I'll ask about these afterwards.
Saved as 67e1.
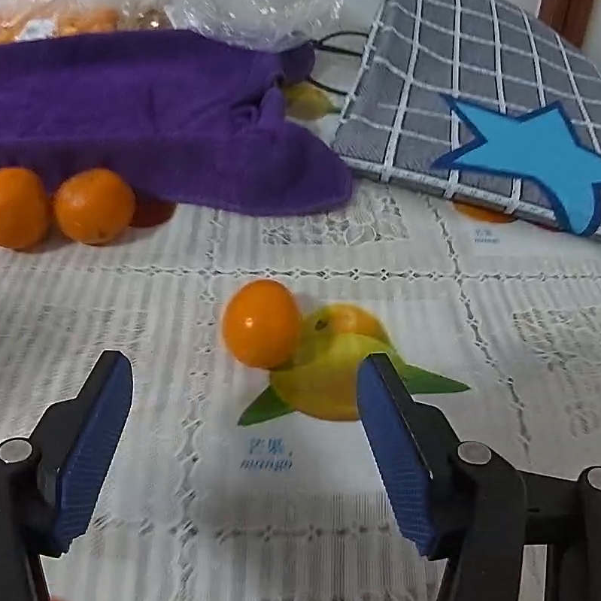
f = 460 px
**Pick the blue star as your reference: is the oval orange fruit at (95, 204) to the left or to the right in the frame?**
left

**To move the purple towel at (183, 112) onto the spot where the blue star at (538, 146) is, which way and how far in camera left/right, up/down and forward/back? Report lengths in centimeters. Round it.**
right by 25 cm, down by 3 cm and back by 6 cm

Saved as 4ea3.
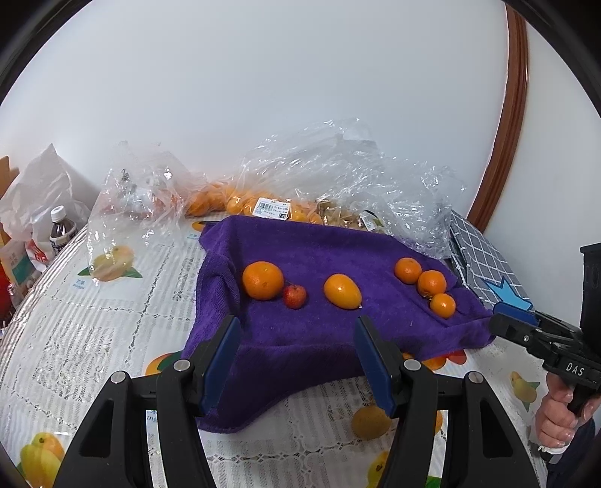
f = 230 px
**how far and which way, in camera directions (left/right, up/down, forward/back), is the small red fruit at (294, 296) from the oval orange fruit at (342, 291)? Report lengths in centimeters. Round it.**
left by 5 cm, down by 0 cm and back by 1 cm

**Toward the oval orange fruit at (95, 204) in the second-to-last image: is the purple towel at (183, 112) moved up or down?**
down

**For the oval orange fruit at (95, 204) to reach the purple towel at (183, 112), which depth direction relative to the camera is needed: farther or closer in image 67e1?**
farther

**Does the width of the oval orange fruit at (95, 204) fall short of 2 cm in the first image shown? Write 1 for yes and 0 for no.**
0

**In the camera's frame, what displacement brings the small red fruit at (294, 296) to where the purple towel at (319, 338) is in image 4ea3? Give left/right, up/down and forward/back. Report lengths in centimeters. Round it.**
right by 2 cm, down by 4 cm and back by 2 cm

